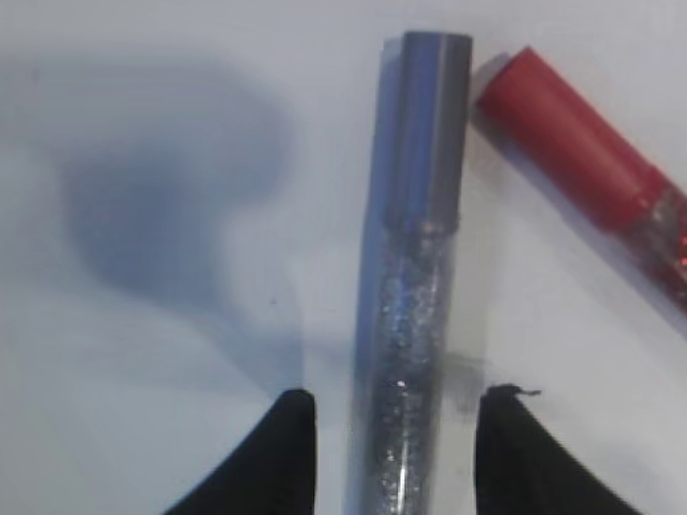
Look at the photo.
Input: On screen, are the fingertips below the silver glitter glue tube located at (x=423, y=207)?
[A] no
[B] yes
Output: B
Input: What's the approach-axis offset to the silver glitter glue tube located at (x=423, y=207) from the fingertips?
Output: 0.6 cm
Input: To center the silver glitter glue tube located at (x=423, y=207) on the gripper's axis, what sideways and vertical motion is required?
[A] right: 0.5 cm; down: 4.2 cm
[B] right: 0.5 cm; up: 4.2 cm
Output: B
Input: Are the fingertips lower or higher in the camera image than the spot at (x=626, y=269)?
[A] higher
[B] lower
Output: B
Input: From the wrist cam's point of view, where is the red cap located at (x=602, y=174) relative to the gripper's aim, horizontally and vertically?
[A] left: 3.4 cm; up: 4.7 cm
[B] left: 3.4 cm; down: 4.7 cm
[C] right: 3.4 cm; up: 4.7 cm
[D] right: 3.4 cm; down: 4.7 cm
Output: C
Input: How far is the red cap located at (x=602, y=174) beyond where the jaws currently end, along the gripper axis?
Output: 0.6 cm
